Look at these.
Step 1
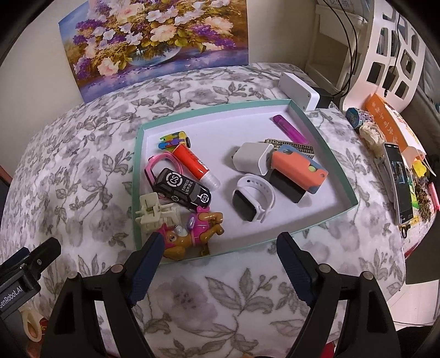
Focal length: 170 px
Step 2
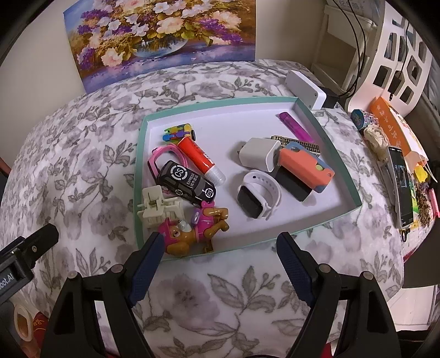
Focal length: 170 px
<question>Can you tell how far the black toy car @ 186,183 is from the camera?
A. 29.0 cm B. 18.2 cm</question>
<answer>B.</answer>
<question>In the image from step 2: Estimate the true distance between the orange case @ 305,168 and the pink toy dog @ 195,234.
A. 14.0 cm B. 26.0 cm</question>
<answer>A.</answer>
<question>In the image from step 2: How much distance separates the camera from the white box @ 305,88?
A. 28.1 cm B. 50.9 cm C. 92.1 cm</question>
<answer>A.</answer>
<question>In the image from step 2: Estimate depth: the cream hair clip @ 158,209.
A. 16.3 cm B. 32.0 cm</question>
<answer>A.</answer>
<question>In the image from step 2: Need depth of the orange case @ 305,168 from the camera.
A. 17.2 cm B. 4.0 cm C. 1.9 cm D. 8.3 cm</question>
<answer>A.</answer>
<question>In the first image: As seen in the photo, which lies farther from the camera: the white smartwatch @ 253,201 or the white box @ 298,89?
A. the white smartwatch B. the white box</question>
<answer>B.</answer>
